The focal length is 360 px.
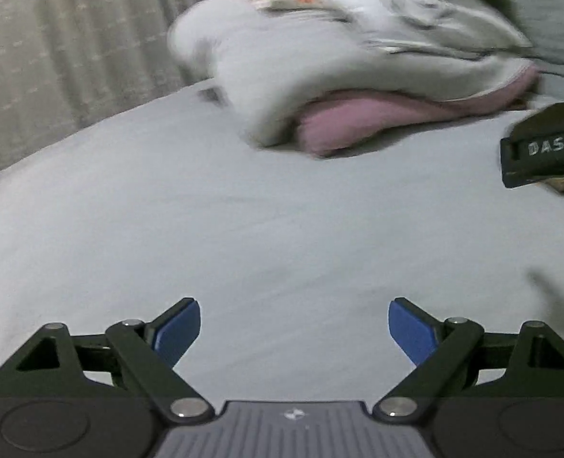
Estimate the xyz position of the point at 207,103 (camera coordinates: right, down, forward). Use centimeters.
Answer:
(-22.9, -38.0, 102.4)

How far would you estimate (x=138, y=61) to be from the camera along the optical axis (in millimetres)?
1998

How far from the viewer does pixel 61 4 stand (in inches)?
63.56

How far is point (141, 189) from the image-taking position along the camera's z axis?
607mm

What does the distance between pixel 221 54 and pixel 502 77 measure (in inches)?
21.67

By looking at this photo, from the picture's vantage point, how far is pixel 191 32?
0.801 m

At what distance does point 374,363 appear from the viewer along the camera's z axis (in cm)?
24.9

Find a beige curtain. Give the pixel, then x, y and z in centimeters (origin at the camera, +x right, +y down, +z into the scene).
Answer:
[63,8], at (-142.0, -139.4, 163.5)

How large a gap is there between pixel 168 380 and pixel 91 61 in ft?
8.010

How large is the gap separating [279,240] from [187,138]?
491mm

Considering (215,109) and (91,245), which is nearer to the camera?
(91,245)

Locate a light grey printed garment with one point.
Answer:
[327,46]

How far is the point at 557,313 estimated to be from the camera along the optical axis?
0.225 metres

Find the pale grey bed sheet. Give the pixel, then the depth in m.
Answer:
[255,223], 0.437 m

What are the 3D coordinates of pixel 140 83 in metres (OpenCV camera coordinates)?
(-0.939, -0.944, 2.067)

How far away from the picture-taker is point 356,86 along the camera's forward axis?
0.509 metres

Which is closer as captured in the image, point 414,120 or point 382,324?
point 382,324

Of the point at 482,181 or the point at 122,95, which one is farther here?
the point at 122,95

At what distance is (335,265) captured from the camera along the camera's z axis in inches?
13.63

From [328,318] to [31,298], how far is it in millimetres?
414
